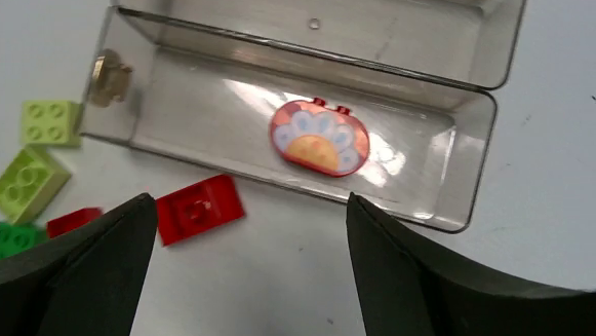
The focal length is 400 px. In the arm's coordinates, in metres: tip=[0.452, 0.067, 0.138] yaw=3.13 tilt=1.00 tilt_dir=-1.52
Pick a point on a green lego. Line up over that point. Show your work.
Green lego: pixel (13, 239)
Going straight down, the gripper lands at: (276, 204)
Offset right in the picture ≈ -0.181 m
Offset up in the picture ≈ -0.026 m
Picture right, in the arm's axes = (cos(yaw), sin(yaw)) = (cos(3.13), sin(3.13)) = (-1.000, 0.012)
Picture up, in the arm's axes = (-sin(yaw), cos(yaw)) = (-0.012, -1.000)
Move = offset right * picture right + offset up * picture up = -0.181 * (-1.000, 0.012) + (-0.026) * (-0.012, -1.000) = (0.181, 0.024) m
Goal = tip + move = (0.452, 0.067) + (0.181, 0.024) = (0.633, 0.091) m
Distance to move = sqrt(0.181^2 + 0.024^2) = 0.183 m
Lined up before the move (within 0.02 m)? 0.183 >= 0.02, so no
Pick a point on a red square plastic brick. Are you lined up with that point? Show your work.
Red square plastic brick: pixel (207, 204)
Going straight down, the gripper lands at: (276, 204)
Offset right in the picture ≈ -0.043 m
Offset up in the picture ≈ 0.000 m
Picture right, in the arm's axes = (cos(yaw), sin(yaw)) = (cos(3.13), sin(3.13)) = (-1.000, 0.012)
Picture up, in the arm's axes = (-sin(yaw), cos(yaw)) = (-0.012, -1.000)
Move = offset right * picture right + offset up * picture up = -0.043 * (-1.000, 0.012) + 0.000 * (-0.012, -1.000) = (0.043, -0.001) m
Goal = tip + move = (0.452, 0.067) + (0.043, -0.001) = (0.495, 0.066) m
Distance to move = sqrt(0.043^2 + (-0.001)^2) = 0.043 m
Lined up (within 0.02 m)? 0.043 >= 0.02, so no
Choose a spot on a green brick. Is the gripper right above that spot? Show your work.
Green brick: pixel (34, 178)
Going straight down, the gripper lands at: (276, 204)
Offset right in the picture ≈ -0.165 m
Offset up in the picture ≈ 0.016 m
Picture right, in the arm's axes = (cos(yaw), sin(yaw)) = (cos(3.13), sin(3.13)) = (-1.000, 0.012)
Picture up, in the arm's axes = (-sin(yaw), cos(yaw)) = (-0.012, -1.000)
Move = offset right * picture right + offset up * picture up = -0.165 * (-1.000, 0.012) + 0.016 * (-0.012, -1.000) = (0.165, -0.018) m
Goal = tip + move = (0.452, 0.067) + (0.165, -0.018) = (0.617, 0.049) m
Distance to move = sqrt(0.165^2 + (-0.018)^2) = 0.166 m
Lined up (within 0.02 m)? 0.166 >= 0.02, so no
